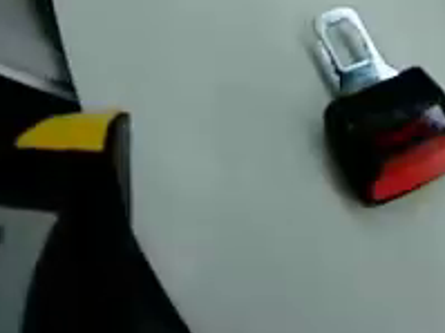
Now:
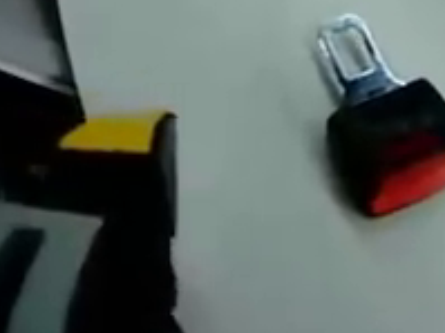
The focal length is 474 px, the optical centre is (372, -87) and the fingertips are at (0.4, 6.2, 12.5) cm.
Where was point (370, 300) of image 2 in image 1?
[375, 285]
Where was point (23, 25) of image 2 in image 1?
[20, 29]
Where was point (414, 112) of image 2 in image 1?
[410, 100]
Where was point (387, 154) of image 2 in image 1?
[385, 142]
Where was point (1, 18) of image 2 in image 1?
out of view
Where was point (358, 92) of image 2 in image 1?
[353, 82]
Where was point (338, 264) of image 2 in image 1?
[339, 255]
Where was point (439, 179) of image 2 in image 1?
[437, 165]
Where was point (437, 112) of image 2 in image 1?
[432, 100]
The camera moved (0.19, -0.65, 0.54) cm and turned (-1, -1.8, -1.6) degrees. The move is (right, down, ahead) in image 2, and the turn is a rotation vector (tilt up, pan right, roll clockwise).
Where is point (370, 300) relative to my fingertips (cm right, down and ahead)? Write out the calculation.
Match in image 1: (375, 285)
Lens distortion: too large to triangulate
Estimated depth ~ 13.8 cm
Right of the camera ~ -0.1 cm
Down from the camera ~ 15.0 cm
Offset = (right, down, depth) - fingertips = (-0.1, 15.0, 13.8) - (0.4, 6.2, 12.5) = (-0.5, 8.8, 1.3) cm
Between the fingers? no
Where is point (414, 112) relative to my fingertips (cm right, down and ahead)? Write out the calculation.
Match in image 1: (410, 100)
Lens distortion: too large to triangulate
Estimated depth ~ 17.1 cm
Right of the camera ~ 1.6 cm
Down from the camera ~ 7.7 cm
Offset = (right, down, depth) - fingertips = (1.6, 7.7, 17.1) - (0.4, 6.2, 12.5) = (1.2, 1.5, 4.6) cm
Between the fingers? no
